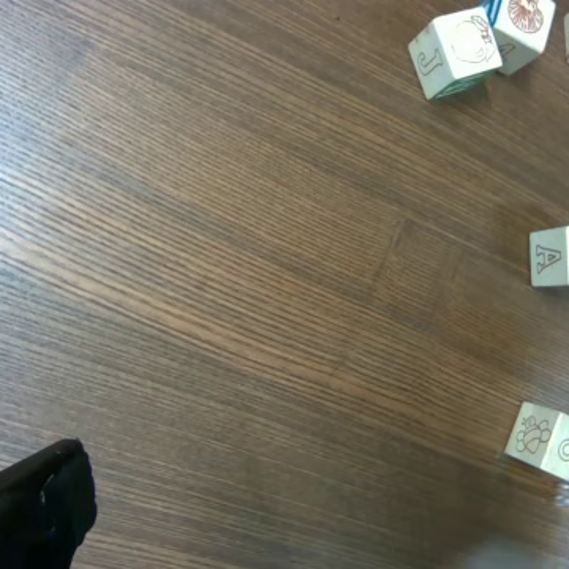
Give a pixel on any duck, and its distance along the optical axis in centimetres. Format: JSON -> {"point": null, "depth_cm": null}
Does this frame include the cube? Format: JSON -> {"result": true}
